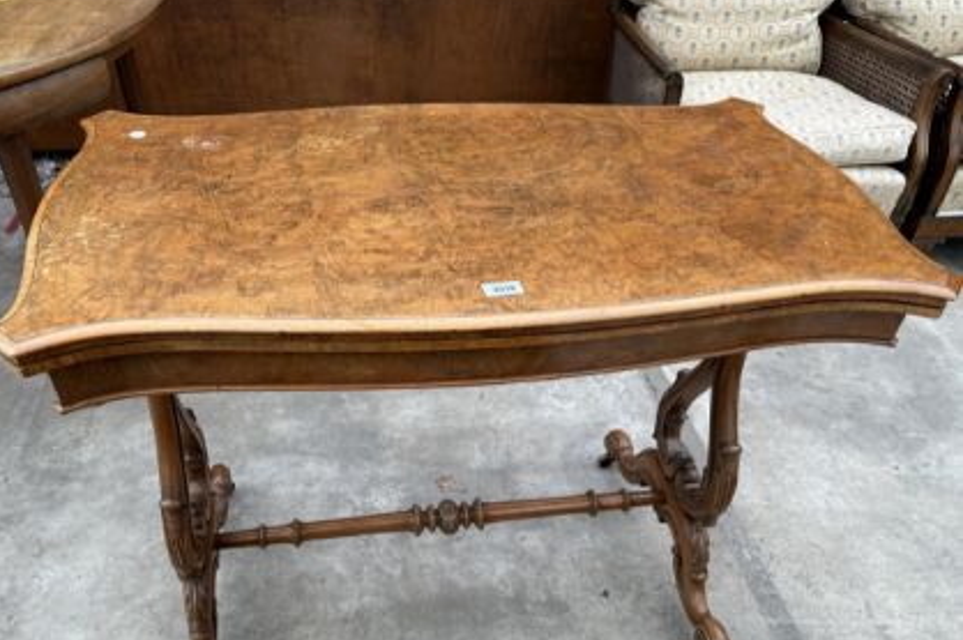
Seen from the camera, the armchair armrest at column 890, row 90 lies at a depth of 2.3 metres.
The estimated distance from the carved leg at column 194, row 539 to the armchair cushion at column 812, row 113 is 1.6 metres.
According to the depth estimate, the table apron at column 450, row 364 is 1.2 metres from the camera.
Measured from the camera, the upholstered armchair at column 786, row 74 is 2.4 metres away.
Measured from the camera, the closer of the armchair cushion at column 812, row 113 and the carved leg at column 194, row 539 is the carved leg.
